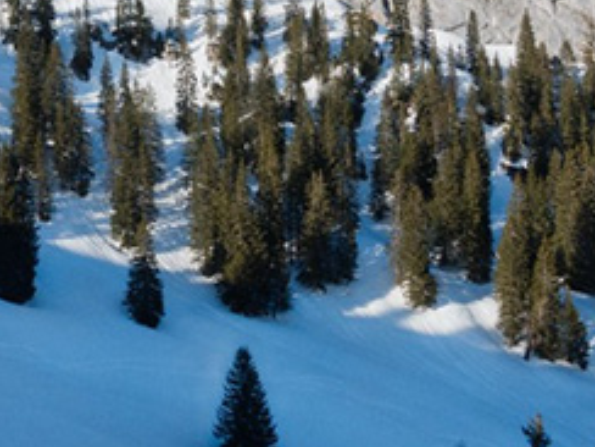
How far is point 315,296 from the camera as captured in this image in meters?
66.0

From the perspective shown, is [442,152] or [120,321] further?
[442,152]

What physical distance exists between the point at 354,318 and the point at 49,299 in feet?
76.6

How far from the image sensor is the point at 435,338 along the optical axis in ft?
204

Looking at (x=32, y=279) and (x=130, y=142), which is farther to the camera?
(x=130, y=142)

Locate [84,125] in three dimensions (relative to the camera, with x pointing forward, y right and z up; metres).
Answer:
(73.47, -19.86, 9.02)

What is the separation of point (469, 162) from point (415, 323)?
1786cm

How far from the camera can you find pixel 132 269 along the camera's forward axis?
2013 inches

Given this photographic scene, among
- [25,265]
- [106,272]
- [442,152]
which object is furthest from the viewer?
[442,152]

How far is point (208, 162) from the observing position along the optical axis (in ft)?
219

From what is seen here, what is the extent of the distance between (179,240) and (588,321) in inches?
1233

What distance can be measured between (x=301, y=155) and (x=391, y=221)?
35.6 ft

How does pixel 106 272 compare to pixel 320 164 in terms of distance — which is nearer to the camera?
pixel 106 272

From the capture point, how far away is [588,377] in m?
61.7

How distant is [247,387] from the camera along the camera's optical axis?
34.8m

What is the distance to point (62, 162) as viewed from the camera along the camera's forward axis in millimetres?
68915

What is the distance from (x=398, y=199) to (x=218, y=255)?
18.3 m

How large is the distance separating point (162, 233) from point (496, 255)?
26.8m

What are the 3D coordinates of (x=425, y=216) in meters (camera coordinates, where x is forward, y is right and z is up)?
(68.64, 9.49, 0.81)

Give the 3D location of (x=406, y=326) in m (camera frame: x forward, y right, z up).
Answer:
(63.36, 7.22, -7.17)

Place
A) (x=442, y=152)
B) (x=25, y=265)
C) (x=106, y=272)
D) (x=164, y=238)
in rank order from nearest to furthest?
1. (x=25, y=265)
2. (x=106, y=272)
3. (x=164, y=238)
4. (x=442, y=152)

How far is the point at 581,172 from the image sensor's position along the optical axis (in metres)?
78.9

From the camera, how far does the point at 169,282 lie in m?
61.0
